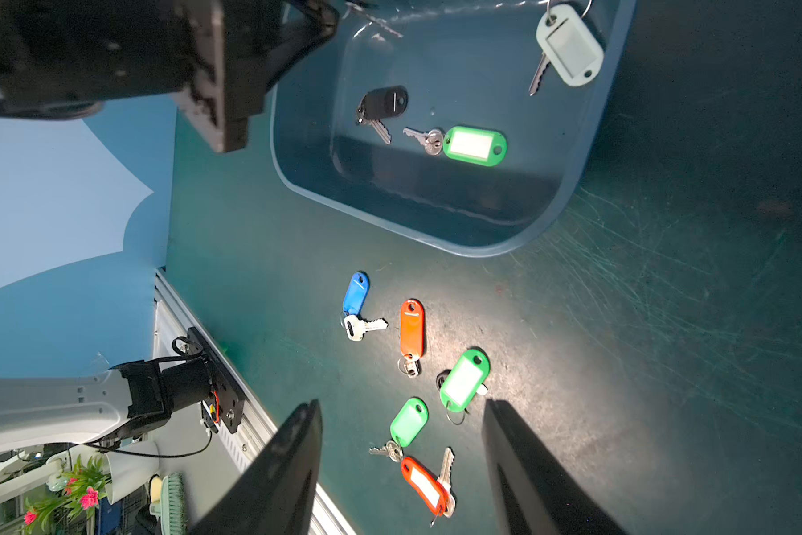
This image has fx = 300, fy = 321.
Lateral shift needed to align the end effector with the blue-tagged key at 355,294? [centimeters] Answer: left: 4.3 cm
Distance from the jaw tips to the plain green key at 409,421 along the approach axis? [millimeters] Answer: 116 mm
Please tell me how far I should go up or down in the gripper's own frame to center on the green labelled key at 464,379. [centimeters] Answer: down: 9.1 cm
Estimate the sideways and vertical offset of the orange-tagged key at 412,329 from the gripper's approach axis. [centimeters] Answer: right: 1.1 cm, down: 7.9 cm
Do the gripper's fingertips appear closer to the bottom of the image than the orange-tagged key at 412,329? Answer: yes
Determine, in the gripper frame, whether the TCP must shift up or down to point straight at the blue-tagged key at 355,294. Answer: down
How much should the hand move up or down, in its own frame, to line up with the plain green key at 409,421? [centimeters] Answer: down: 15.2 cm
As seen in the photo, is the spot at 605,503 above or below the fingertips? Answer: below
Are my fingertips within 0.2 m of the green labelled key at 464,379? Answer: yes
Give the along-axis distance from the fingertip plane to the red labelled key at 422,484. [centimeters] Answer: 8.9 cm
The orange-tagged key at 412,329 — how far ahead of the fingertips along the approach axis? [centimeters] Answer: 14.4 cm
